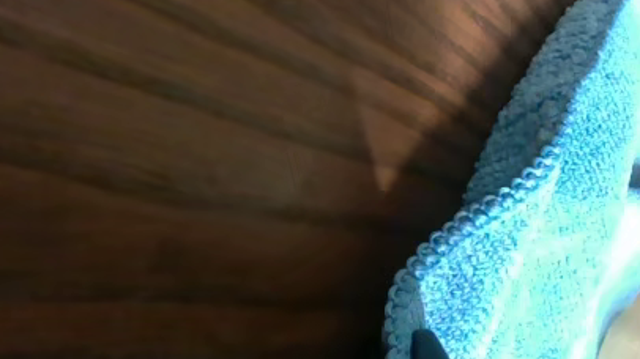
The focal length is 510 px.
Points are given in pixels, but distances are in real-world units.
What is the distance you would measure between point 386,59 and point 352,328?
53 millimetres

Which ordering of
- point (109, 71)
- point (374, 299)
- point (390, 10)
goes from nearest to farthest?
point (109, 71)
point (390, 10)
point (374, 299)

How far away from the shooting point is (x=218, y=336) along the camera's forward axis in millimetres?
78

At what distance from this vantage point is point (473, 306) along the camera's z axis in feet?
0.35

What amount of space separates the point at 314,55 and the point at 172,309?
0.129 ft

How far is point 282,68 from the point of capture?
0.07 metres

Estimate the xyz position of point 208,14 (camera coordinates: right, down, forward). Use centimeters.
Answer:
(-1.2, -1.9, 6.0)

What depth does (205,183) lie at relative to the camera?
0.07 m

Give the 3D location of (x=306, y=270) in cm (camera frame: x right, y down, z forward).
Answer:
(-0.2, 1.5, 8.7)

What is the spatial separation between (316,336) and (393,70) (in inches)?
1.96

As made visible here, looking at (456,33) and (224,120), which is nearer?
(224,120)

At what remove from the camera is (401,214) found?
0.10m

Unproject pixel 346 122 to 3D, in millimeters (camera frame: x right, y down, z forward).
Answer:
(4, -9, 82)

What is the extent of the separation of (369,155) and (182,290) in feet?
0.12

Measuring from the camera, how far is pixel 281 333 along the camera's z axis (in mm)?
88

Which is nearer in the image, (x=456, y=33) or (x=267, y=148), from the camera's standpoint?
(x=267, y=148)

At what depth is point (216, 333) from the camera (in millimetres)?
77

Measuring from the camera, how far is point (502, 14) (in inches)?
4.18

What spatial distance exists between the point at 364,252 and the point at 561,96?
0.198ft

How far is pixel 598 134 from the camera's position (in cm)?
12.6

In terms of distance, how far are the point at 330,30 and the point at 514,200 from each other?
5.6 cm

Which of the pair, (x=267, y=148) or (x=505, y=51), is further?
(x=505, y=51)

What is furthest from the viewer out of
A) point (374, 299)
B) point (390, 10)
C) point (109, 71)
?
point (374, 299)
